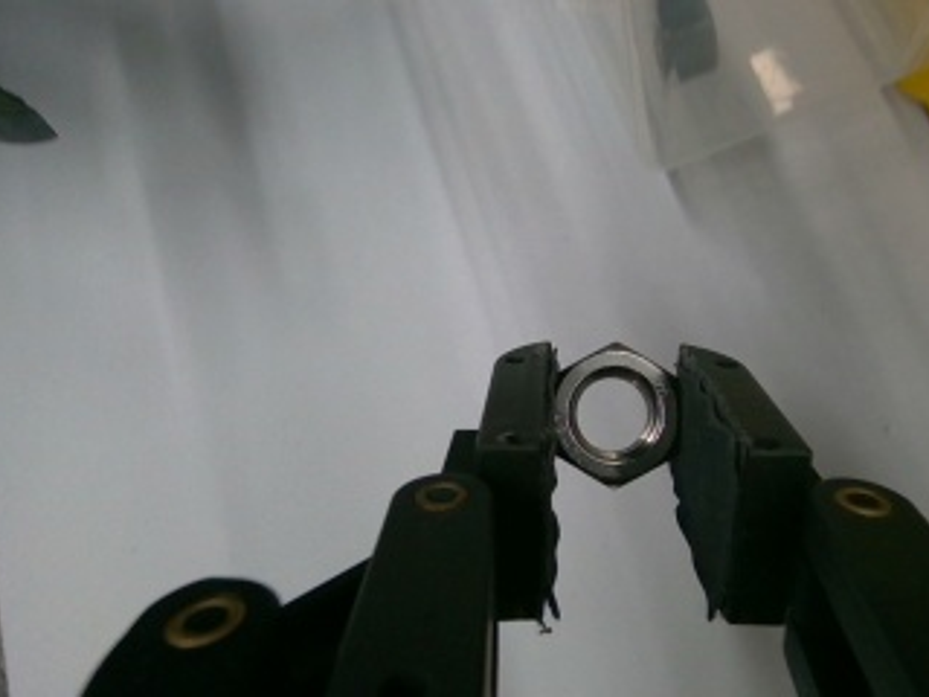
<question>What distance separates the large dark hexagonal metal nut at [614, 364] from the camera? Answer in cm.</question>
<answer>~9.2 centimetres.</answer>
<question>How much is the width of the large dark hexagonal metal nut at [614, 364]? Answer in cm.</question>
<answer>~1.9 centimetres.</answer>
